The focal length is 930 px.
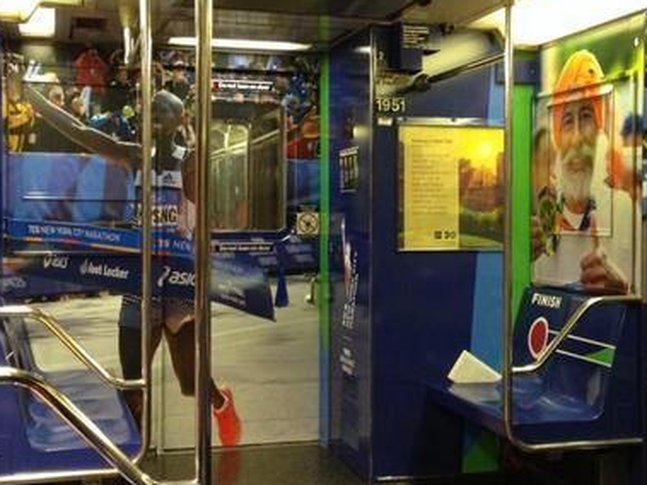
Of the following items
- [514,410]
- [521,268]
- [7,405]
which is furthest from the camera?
[521,268]

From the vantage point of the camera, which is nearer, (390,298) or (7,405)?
(7,405)

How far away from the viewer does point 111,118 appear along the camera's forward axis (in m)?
4.82

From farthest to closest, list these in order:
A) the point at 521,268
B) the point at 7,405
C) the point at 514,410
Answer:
the point at 521,268 > the point at 514,410 > the point at 7,405

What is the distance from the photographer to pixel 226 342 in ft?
16.5

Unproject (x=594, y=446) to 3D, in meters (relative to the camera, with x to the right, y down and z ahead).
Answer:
(1.07, 0.81, 3.68)

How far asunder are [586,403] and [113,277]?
2.40m

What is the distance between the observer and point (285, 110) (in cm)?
508

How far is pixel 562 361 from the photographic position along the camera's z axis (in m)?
4.19

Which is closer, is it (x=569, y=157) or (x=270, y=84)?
(x=569, y=157)

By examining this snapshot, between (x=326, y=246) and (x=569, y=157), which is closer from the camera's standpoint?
(x=569, y=157)

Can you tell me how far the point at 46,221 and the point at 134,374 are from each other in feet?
2.95

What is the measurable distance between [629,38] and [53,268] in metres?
2.92

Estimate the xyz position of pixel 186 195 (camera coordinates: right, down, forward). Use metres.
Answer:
(-0.72, -0.25, 4.91)

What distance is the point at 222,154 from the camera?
5042 millimetres

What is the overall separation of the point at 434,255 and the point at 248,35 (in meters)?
1.44

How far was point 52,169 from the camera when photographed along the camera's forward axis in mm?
4711

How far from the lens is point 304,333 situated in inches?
201

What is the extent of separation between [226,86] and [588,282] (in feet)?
7.10

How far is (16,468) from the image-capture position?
322cm

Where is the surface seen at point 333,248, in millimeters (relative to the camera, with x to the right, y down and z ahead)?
(55, 31, 4935)

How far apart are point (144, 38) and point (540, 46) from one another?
2.45 metres

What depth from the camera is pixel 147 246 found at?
9.32 ft
